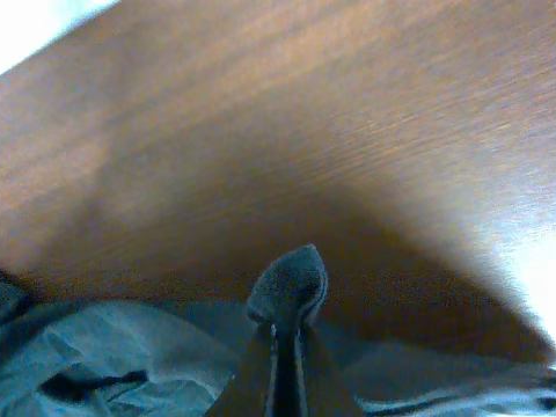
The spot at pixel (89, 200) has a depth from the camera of 43 cm.
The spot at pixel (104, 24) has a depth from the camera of 40 cm.
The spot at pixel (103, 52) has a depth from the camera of 41 cm.
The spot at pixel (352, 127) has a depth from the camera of 34 cm.
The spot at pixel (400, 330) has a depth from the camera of 34 cm.
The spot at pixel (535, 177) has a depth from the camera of 30 cm.
